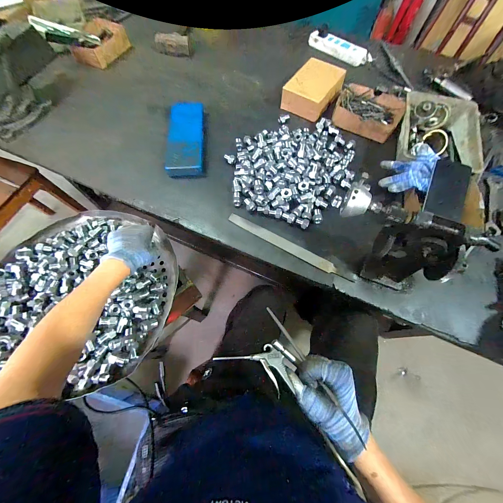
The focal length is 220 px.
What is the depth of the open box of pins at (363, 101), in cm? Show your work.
Edges: (336, 99), (400, 121)
Real size ≈ 18.9 cm
Size in pixels = √((400 − 336)² + (121 − 99)²) = 68 px
Depth = focal length × real size ÷ size in pixels = 220 × 18.9 ÷ 68 = 61.1 cm
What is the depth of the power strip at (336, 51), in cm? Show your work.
Edges: (309, 35), (371, 62)
Real size ≈ 23.3 cm
Size in pixels = √((371 − 309)² + (62 − 35)²) = 68 px
Depth = focal length × real size ÷ size in pixels = 220 × 23.3 ÷ 68 = 75.4 cm
